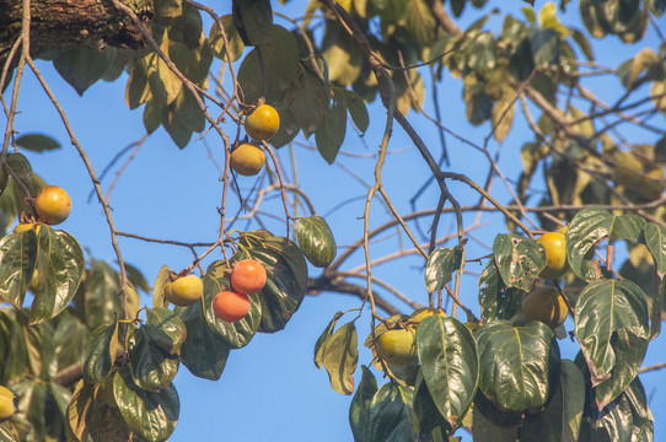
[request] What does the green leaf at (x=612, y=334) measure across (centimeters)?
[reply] It measures about 7.0cm.
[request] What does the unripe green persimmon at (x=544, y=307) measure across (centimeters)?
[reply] It measures about 4.7cm.
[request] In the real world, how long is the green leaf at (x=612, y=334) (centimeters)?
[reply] It's about 11.6cm long.
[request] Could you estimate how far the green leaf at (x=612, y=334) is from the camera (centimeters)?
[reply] The camera is 106.7cm from the green leaf at (x=612, y=334).
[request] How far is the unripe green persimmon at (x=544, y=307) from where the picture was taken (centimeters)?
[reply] Looks like 111.9cm.
